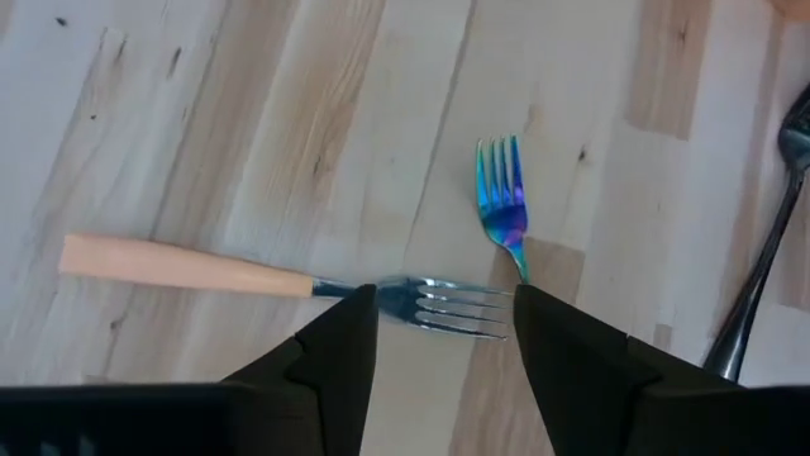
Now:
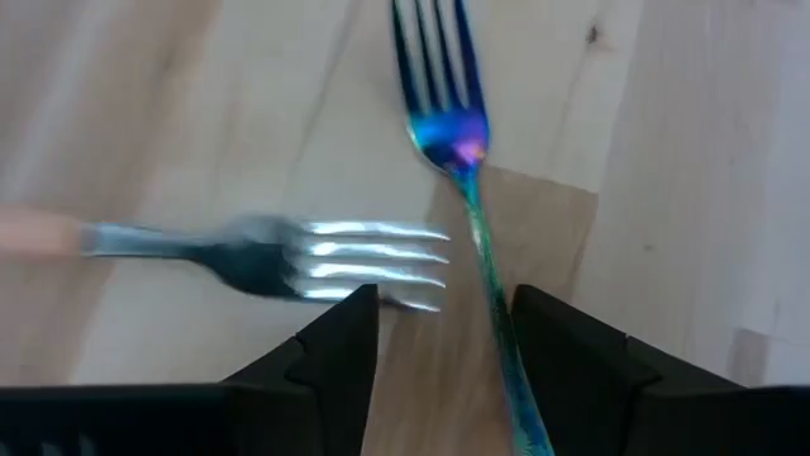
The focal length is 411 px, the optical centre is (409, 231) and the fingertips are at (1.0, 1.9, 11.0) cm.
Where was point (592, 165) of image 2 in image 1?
[582, 234]
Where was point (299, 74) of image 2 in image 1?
[408, 175]
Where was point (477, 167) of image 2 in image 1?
[521, 242]
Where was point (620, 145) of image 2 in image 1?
[597, 222]
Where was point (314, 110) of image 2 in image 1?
[420, 200]
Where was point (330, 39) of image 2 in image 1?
[427, 153]
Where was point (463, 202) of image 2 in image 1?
[513, 262]
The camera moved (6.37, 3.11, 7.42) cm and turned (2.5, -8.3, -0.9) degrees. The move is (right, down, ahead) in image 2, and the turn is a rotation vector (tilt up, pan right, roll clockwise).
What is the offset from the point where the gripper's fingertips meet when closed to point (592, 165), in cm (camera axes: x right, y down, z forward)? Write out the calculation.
In image 1: (582, 234)
Lens distortion: small
Without the rotation = (582, 234) rotated by (-2.5, 8.3, 0.9) degrees = (657, 256)
Shift in y = 256 - 165 = 91 px
Pixels from centre = 256 - 231 = 25 px
Depth = (focal length * move down - pixels from centre * move ahead) / shift = (411 * 3.11 - 25 * 7.42) / 91 = (1278.21 - 185.5) / 91 = 1092.71 / 91 = 12.0 cm
Right of the camera = (x - centre x) * depth / focal length = (592 - 409) * 12.0 / 411 = 5.3 cm
Down from the camera = (y - centre y) * depth / focal length = (165 - 231) * 12.0 / 411 = -1.9 cm
From the fingertips = (right, down, depth) - fingertips = (5.3, -1.9, 12.0) - (1.0, 1.9, 11.0) = (4.3, -3.8, 1.0) cm
Between the fingers? no
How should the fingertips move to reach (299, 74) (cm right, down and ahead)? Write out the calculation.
In image 1: (408, 175)
Lens distortion: small
Without the rotation = (408, 175) rotated by (-2.5, 8.3, 0.9) degrees = (469, 193)
Shift in x = 469 - 299 = 170 px
Pixels from centre = 469 - 409 = 60 px
Depth = (focal length * move right - pixels from centre * move ahead) / shift = (411 * 6.37 - 60 * 7.42) / 170 = (2618.07 - 445.2) / 170 = 2172.87 / 170 = 12.8 cm
Right of the camera = (x - centre x) * depth / focal length = (299 - 409) * 12.8 / 411 = -3.4 cm
Down from the camera = (y - centre y) * depth / focal length = (74 - 231) * 12.8 / 411 = -4.9 cm
From the fingertips = (right, down, depth) - fingertips = (-3.4, -4.9, 12.8) - (1.0, 1.9, 11.0) = (-4.4, -6.8, 1.8) cm
Between the fingers? no
